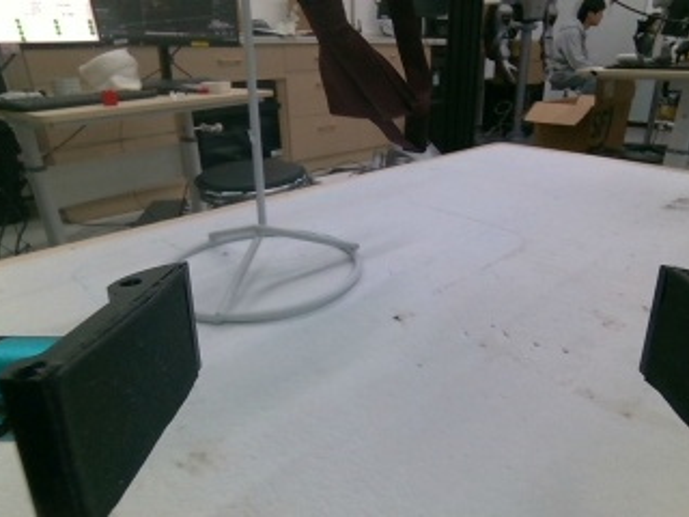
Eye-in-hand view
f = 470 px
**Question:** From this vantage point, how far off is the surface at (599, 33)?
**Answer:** 123.8 inches

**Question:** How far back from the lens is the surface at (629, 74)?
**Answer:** 67.0 inches

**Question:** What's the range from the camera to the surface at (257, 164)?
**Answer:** 12.1 inches

